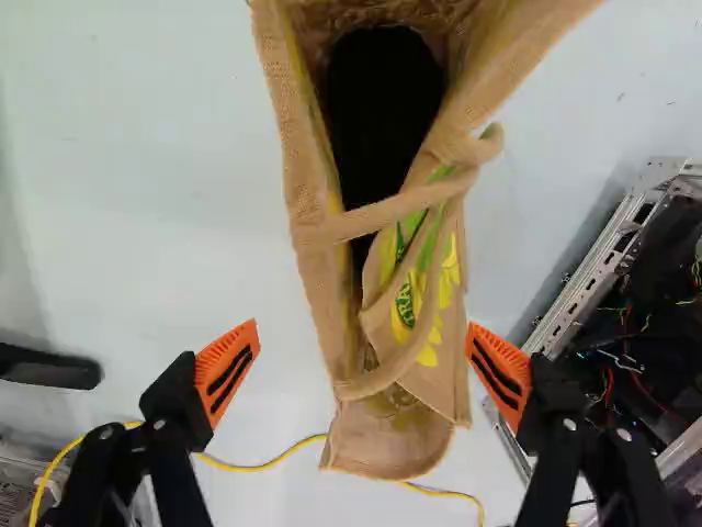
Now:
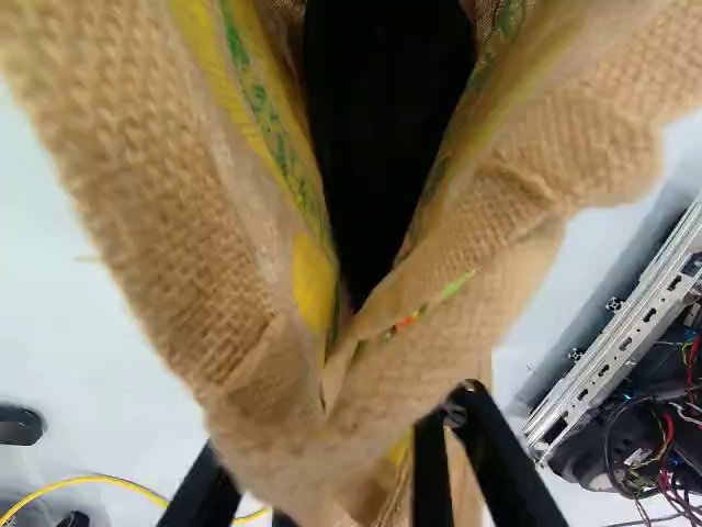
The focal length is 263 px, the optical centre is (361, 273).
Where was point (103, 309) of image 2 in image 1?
[164, 273]
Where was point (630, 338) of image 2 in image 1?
[576, 303]
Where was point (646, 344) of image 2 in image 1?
[588, 308]
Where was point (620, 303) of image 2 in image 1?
[570, 277]
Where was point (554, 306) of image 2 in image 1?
[520, 281]
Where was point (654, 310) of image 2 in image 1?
[594, 280]
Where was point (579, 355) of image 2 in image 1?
[540, 321]
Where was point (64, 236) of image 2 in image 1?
[140, 214]
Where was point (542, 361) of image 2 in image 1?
[513, 329]
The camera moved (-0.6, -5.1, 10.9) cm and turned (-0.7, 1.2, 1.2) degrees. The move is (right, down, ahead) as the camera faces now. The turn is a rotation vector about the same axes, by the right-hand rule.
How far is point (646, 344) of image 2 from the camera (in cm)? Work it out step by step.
Match in image 1: (588, 308)
Lens distortion: too large to triangulate
Estimated depth ≈ 35.6 cm
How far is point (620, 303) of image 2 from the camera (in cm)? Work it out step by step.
Match in image 1: (570, 277)
Lens distortion: small
With the camera's turn undone = (570, 277) rotated by (0.7, -1.2, -1.2) degrees = (561, 269)
Parallax in x = 561 − 620 = -59 px
Pixels from centre = 561 − 361 = 200 px
Depth = (focal length × move right − pixels from centre × move ahead) / parallax = (263 × (-0.6) − 200 × 10.9) / (-59) = (-157.8 − 2180) / (-59) = -2337.8 / (-59) = 39.6 cm
